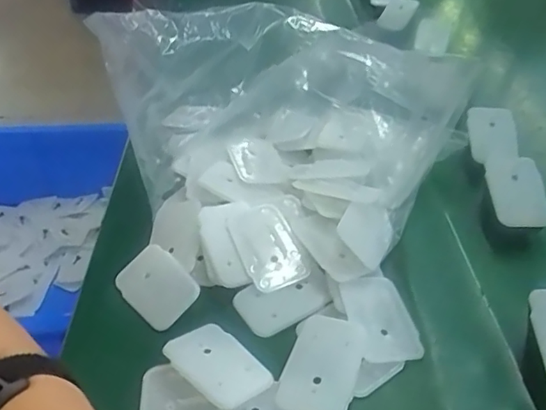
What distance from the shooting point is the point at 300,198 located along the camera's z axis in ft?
1.416

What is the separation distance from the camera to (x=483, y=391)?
31.8cm

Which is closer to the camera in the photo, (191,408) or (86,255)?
(191,408)

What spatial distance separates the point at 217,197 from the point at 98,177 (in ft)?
1.504

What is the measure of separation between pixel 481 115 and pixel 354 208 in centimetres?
18.4

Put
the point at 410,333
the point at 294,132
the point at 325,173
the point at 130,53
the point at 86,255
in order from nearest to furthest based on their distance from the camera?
the point at 410,333, the point at 130,53, the point at 325,173, the point at 294,132, the point at 86,255

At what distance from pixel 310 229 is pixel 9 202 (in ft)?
2.043

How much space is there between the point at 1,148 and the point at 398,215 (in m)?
0.660

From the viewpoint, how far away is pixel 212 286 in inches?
15.75

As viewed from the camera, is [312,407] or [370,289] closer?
[312,407]

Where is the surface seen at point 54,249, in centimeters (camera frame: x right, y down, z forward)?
(-30.9, 6.4, 78.1)

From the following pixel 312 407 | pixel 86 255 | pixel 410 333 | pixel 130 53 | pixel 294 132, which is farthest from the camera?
pixel 86 255

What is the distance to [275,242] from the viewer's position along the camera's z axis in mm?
404

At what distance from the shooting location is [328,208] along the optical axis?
419 millimetres

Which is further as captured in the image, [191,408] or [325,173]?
[325,173]

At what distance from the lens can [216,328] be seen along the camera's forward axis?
0.366 m

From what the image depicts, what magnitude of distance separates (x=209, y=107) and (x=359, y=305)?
0.619 ft

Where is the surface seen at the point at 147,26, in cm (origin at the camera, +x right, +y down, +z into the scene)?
(-8.7, -12.3, 37.9)

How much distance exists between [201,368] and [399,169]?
0.230 m

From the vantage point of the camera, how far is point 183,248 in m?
0.419

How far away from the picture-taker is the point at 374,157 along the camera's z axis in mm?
473

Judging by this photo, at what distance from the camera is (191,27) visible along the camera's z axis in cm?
40.2

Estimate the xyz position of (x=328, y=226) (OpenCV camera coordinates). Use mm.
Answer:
(42, 16, 411)
